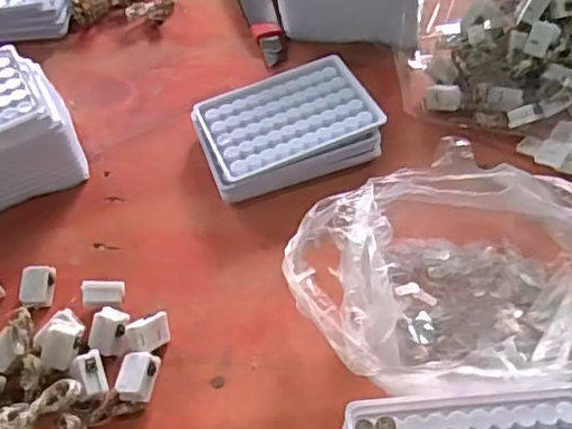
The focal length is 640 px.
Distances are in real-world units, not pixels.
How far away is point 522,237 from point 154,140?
30.1 cm

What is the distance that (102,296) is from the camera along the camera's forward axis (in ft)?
1.414

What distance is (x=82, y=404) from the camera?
386 mm

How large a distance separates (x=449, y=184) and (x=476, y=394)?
0.144 meters

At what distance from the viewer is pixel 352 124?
1.618 feet

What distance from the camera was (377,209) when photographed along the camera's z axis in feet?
1.400

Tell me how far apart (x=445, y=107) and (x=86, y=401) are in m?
0.348

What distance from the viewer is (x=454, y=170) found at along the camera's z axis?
423mm

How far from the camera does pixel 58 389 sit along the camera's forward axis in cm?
37.8

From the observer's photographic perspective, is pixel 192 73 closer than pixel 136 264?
No

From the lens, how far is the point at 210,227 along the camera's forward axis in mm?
483

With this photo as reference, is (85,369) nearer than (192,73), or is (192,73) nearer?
(85,369)

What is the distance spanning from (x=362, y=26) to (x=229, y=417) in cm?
36.8

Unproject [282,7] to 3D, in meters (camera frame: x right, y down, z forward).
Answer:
(-0.004, -0.196, 0.600)

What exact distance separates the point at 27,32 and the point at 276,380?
444 mm

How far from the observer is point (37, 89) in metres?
0.483

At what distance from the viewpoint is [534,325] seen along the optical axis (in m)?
0.404

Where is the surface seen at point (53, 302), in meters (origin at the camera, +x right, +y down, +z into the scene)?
(-0.159, 0.059, 0.446)

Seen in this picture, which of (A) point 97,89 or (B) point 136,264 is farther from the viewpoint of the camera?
(A) point 97,89

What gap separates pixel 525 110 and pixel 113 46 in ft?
1.287

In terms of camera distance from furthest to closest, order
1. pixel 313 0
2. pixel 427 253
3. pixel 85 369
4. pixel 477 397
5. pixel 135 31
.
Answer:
pixel 135 31 > pixel 313 0 > pixel 427 253 > pixel 85 369 > pixel 477 397

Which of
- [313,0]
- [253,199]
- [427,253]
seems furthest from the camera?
[313,0]
